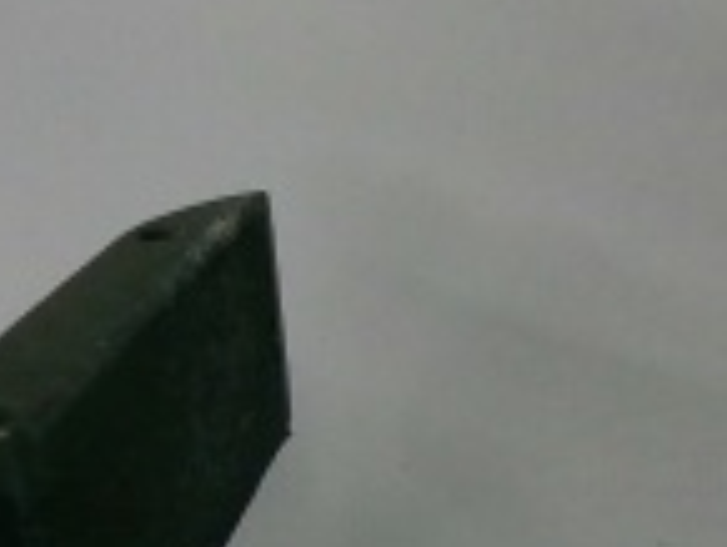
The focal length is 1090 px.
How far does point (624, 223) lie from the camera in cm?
11.5

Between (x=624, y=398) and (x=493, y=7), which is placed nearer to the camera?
(x=624, y=398)

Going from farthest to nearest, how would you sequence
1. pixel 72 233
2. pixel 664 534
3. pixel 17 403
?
pixel 72 233
pixel 664 534
pixel 17 403

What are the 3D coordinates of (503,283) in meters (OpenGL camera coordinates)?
(0.015, -0.001, -0.116)

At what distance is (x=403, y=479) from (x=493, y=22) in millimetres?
55

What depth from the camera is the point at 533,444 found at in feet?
0.355

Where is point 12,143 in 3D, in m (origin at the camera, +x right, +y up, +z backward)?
(-0.039, 0.015, -0.136)

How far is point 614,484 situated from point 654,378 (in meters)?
0.011

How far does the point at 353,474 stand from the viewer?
0.111 m

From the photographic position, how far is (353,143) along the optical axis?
12.7cm

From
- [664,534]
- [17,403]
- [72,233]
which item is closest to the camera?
[17,403]

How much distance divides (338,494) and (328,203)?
0.032m

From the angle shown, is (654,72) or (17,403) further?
(654,72)

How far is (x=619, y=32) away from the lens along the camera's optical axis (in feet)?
0.410

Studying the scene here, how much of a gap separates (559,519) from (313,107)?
0.055 meters

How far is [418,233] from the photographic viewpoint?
0.120 m

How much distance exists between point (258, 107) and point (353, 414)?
1.54 inches

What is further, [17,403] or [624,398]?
[624,398]

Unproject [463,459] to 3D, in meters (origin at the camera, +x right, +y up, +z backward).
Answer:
(0.010, -0.018, -0.109)

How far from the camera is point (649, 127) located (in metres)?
0.119

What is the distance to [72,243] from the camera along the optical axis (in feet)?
0.424

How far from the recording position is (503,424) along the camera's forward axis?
0.110 metres

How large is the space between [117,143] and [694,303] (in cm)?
6.8
